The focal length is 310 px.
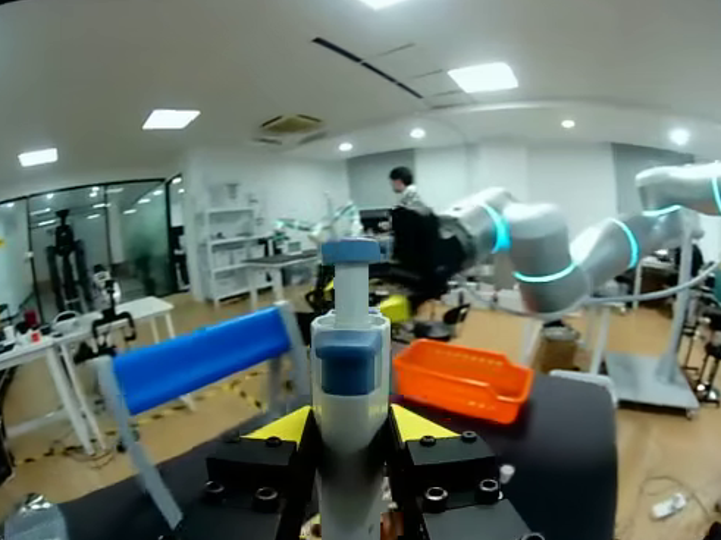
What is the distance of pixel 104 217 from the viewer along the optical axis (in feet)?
13.322

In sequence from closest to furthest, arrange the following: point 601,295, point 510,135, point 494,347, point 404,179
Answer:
point 601,295 → point 494,347 → point 404,179 → point 510,135

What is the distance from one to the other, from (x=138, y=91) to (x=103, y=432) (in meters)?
2.892

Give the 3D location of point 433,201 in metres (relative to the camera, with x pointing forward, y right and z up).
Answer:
(5.694, 1.387, 1.298)

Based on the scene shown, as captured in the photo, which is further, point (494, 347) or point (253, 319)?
point (494, 347)

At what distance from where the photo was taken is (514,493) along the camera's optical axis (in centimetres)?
33.9

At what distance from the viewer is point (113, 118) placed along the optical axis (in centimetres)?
232.0

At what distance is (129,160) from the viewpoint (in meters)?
4.012

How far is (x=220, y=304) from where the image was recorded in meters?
4.389

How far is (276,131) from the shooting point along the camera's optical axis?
13.902 feet

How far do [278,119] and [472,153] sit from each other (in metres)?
3.360

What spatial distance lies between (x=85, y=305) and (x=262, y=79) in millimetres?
2790

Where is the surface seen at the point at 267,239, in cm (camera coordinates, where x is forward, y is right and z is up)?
(521.3, -159.0, 53.3)

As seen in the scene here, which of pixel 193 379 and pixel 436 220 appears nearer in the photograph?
pixel 193 379

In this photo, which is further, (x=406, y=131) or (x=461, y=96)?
(x=406, y=131)

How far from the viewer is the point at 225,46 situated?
1.776 m

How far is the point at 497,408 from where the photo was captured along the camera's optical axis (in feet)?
1.706

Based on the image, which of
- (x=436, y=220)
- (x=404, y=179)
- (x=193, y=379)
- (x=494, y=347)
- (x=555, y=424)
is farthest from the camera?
(x=404, y=179)

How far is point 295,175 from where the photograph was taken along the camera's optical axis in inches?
229.24

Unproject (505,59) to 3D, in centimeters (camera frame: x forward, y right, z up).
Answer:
(214.4, 133.7, 195.2)

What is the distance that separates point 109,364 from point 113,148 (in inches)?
190.23

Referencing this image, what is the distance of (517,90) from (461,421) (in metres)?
3.642

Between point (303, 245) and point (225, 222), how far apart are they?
5.146ft
